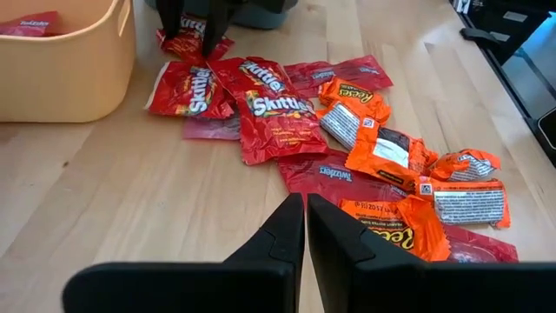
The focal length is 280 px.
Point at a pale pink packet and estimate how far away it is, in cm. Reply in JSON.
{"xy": [201, 129], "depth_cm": 22.8}
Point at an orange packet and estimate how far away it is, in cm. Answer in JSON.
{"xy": [470, 203], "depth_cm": 20.9}
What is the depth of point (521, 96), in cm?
34.7
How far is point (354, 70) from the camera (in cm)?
30.8
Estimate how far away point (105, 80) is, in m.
0.192
